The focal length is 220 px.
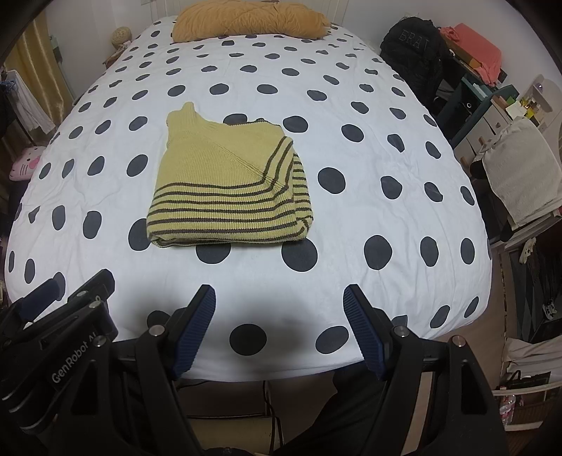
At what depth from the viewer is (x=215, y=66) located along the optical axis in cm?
56.7

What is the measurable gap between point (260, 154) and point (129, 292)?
324 mm

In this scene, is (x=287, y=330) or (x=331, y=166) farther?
(x=331, y=166)

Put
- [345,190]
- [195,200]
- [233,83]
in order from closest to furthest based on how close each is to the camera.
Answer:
[195,200] < [345,190] < [233,83]

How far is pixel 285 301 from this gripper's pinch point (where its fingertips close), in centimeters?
19.8

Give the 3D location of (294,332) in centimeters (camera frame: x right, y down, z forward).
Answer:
(2.2, 15.7, 30.8)

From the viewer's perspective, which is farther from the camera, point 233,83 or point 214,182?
point 233,83

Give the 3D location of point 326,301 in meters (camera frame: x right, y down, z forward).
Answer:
(0.073, 0.110, 0.318)

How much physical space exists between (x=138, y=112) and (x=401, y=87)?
936mm

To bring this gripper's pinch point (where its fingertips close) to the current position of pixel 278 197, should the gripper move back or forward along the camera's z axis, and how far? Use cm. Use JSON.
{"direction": "forward", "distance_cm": 18.7}

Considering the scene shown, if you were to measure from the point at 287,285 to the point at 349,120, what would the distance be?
0.44 metres

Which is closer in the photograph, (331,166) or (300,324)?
(300,324)

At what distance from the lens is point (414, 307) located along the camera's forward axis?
0.34 meters

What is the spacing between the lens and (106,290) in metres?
0.11

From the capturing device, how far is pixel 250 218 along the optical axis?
311 millimetres

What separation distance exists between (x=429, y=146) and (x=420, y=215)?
269 millimetres

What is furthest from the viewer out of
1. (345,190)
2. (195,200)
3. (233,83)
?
(233,83)

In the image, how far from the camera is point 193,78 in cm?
52.7

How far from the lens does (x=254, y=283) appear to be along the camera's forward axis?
319 mm

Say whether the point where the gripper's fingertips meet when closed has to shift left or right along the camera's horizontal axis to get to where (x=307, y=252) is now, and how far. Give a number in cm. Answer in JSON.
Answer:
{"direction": "right", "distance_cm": 4.4}

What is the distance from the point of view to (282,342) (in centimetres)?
30.7

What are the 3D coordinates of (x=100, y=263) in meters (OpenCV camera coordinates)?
(-0.329, 0.061, 0.294)

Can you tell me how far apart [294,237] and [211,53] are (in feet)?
2.75

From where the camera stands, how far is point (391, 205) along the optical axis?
1.305 ft

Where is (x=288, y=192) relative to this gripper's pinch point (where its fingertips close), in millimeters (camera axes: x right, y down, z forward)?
(12, -94, 188)

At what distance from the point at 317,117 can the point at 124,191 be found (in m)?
0.47

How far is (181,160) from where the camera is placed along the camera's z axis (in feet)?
1.06
